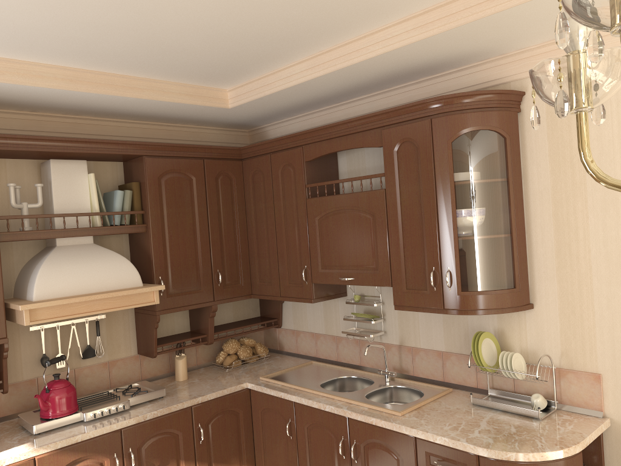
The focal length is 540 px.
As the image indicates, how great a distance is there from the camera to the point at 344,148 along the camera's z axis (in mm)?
2981

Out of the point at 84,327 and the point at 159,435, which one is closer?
the point at 159,435

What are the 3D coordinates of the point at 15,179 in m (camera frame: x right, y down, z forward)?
(-1.63, -0.29, 2.97)

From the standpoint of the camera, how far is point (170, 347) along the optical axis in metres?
3.56

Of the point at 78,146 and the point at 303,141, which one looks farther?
the point at 303,141

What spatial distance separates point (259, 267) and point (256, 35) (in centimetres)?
166

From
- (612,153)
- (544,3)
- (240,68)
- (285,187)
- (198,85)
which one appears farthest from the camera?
(285,187)

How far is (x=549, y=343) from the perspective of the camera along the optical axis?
8.24ft

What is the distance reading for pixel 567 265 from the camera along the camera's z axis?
7.97 feet

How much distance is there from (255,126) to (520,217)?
6.81 feet

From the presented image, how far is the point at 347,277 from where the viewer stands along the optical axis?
3.01 metres

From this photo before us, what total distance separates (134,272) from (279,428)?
1215 millimetres

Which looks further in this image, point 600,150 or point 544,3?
point 600,150

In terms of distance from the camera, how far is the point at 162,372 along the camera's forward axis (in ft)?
11.5

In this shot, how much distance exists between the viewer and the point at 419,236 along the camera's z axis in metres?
2.65

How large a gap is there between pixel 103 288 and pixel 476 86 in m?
2.22

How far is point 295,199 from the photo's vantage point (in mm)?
3299

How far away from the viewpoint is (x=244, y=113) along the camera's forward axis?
3.42 metres

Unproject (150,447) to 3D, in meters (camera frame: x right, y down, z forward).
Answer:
(-0.84, 1.12, 2.82)

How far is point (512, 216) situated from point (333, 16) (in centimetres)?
120

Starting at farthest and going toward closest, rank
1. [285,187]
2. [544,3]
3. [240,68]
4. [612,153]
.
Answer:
1. [285,187]
2. [240,68]
3. [612,153]
4. [544,3]

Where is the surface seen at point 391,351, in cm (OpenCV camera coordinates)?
(48, 70, 319)

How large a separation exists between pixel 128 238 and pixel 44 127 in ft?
2.64
